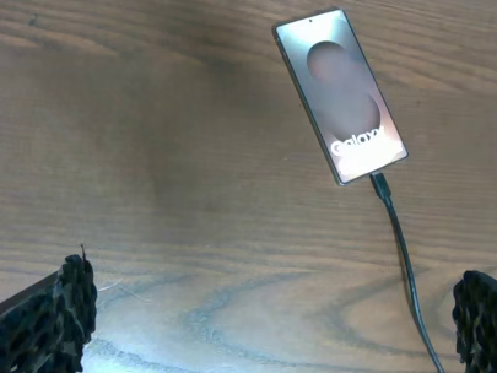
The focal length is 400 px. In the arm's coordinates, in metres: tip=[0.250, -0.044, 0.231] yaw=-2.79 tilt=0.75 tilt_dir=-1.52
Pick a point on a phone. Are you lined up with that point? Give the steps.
Phone: pixel (349, 114)
Where the gripper would land, going straight down: (201, 267)
Offset right in the picture ≈ 0.128 m
Offset up in the picture ≈ 0.139 m
Picture right, in the arm's axes = (cos(yaw), sin(yaw)) = (cos(-2.79), sin(-2.79)) = (-0.939, -0.344)
Picture up, in the arm's axes = (-sin(yaw), cos(yaw)) = (0.344, -0.939)
Move = offset right * picture right + offset up * picture up = 0.128 * (-0.939, -0.344) + 0.139 * (0.344, -0.939) = (-0.072, -0.175) m
Goal = tip + move = (0.250, -0.044) + (-0.072, -0.175) = (0.178, -0.219) m
Length of the move = sqrt((-0.072)^2 + (-0.175)^2) = 0.189 m
Lined up (within 0.02 m)? 0.189 >= 0.02, so no
